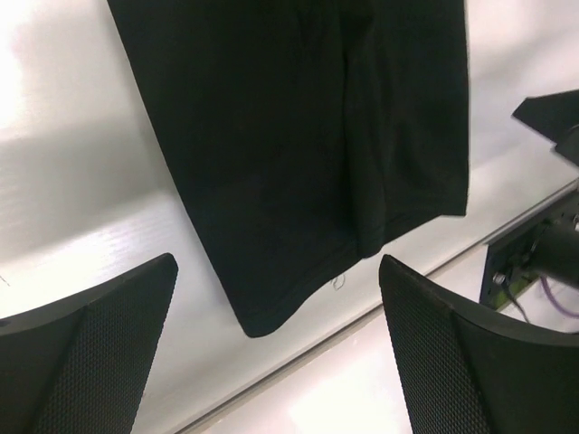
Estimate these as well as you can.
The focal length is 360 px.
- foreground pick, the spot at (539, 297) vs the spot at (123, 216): spot at (123, 216)
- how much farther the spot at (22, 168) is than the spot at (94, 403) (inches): 2
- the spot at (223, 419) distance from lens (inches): 10
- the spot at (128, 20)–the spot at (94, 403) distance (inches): 5
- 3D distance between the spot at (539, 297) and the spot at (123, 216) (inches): 22
